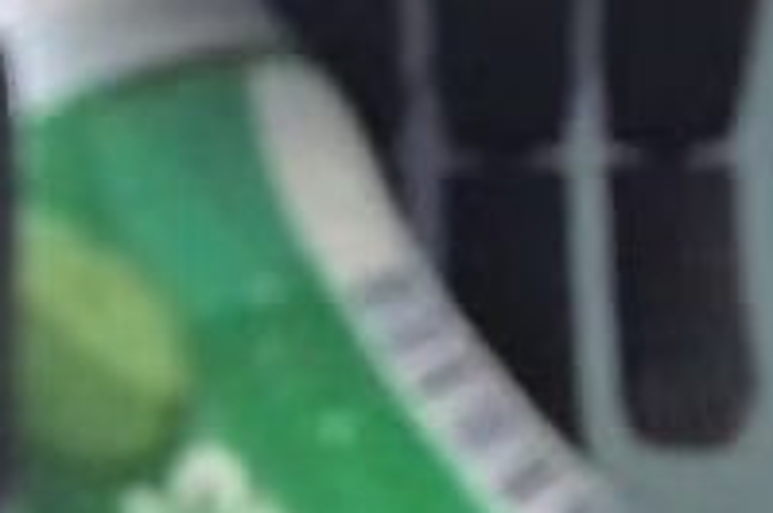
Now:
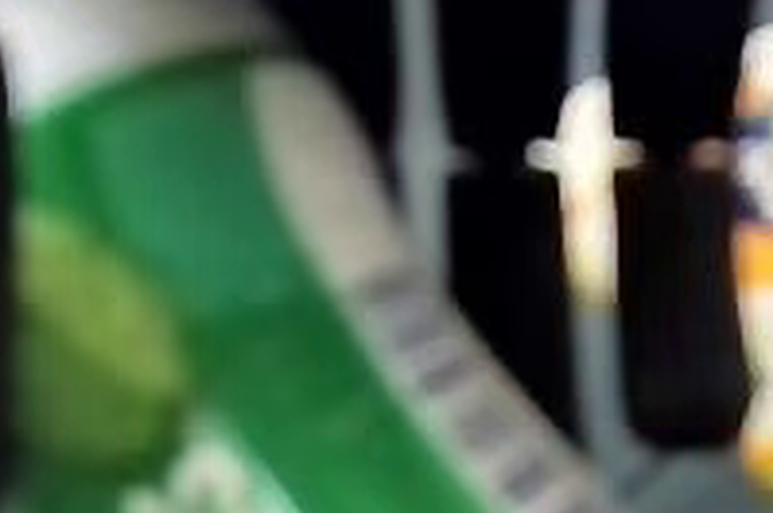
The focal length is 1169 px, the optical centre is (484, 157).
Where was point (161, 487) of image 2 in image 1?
moved
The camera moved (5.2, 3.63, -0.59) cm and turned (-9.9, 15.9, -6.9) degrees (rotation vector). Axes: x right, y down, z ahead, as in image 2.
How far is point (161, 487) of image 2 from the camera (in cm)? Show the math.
Match in image 1: it moved, so can't triangulate
Depth ~ 8.0 cm
